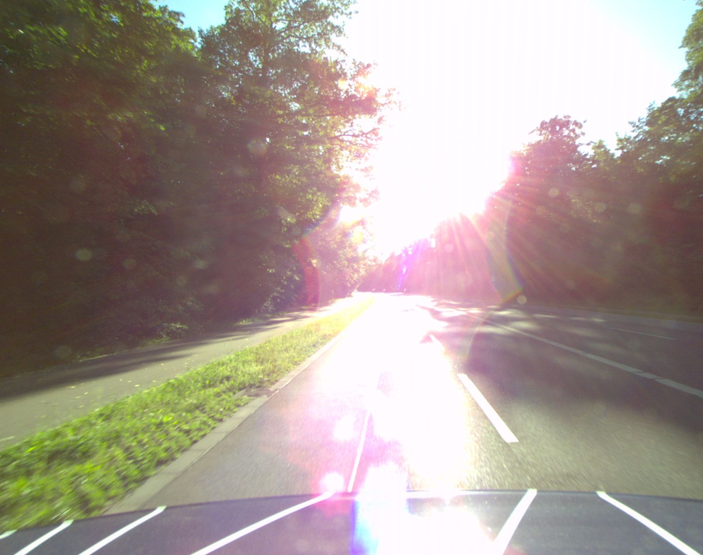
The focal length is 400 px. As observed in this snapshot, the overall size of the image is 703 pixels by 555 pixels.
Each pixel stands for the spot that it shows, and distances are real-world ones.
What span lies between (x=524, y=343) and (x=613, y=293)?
69.4 feet

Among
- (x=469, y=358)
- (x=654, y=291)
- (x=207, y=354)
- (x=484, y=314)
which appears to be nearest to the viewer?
(x=469, y=358)

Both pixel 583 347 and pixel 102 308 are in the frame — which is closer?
pixel 583 347

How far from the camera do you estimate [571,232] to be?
40705 mm

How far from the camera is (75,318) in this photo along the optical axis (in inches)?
438

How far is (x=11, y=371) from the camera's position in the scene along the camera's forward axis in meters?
8.61

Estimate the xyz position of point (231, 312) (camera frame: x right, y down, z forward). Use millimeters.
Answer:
(-5797, 1810, 20579)

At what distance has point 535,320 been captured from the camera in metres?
17.0

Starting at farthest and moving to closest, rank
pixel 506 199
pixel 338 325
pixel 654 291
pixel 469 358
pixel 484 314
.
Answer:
pixel 506 199
pixel 654 291
pixel 484 314
pixel 338 325
pixel 469 358

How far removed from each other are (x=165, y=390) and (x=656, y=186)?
3576 cm

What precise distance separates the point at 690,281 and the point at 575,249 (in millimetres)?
15984

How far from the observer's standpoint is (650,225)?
97.4 ft

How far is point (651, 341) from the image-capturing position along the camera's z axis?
375 inches

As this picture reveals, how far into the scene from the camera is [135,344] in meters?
12.0

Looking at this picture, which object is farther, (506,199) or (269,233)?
(506,199)

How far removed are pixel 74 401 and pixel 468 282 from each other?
71215 mm

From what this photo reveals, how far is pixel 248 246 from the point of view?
18070 mm

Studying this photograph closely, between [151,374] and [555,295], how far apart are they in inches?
1478

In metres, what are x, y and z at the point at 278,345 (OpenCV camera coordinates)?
(-2.01, 2.00, 11.73)

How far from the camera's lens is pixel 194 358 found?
34.3 ft

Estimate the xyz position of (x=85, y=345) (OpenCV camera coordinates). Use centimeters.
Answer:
(-621, 164, 1020)

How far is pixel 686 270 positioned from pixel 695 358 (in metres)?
26.3

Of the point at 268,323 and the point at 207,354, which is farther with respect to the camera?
the point at 268,323
